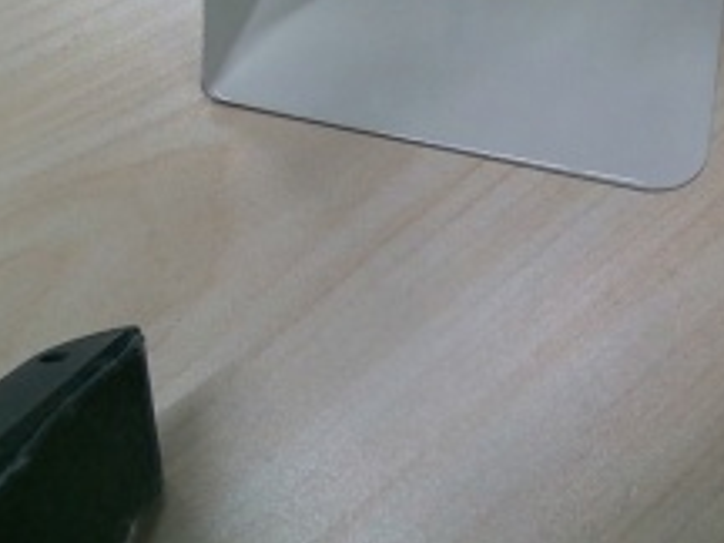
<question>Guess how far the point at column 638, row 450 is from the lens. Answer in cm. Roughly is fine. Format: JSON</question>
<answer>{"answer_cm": 10}</answer>
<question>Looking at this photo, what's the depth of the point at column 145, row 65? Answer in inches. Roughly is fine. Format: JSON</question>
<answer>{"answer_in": 5}</answer>
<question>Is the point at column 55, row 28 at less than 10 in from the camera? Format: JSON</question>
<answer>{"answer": true}</answer>
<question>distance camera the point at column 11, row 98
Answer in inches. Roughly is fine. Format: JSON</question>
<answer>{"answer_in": 5}</answer>
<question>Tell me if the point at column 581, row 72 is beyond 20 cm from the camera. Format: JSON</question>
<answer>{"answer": false}</answer>
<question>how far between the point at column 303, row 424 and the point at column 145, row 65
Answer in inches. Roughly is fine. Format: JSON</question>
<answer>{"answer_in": 3}</answer>
